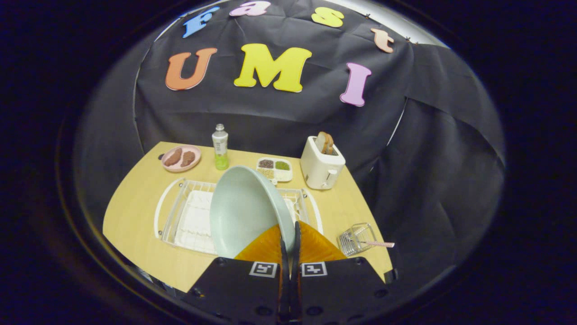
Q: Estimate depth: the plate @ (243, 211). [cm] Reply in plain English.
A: From the lens, the plate @ (243, 211) is about 20.4 centimeters away.
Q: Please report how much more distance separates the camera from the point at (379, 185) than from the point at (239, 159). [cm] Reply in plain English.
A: Measured from the camera, the point at (379, 185) sits behind the point at (239, 159) by 24.2 centimeters.
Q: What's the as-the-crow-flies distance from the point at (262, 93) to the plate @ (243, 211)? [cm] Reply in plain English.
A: As the crow flies, the point at (262, 93) to the plate @ (243, 211) is 64.8 centimeters.
